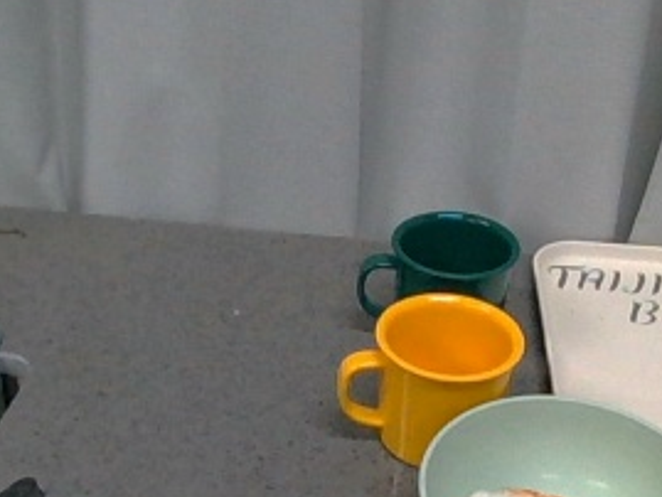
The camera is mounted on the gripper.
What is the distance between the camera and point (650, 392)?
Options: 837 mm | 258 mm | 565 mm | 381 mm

565 mm

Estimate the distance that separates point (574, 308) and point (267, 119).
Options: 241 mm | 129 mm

241 mm

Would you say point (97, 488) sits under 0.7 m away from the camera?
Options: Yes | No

Yes

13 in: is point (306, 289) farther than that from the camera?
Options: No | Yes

Yes

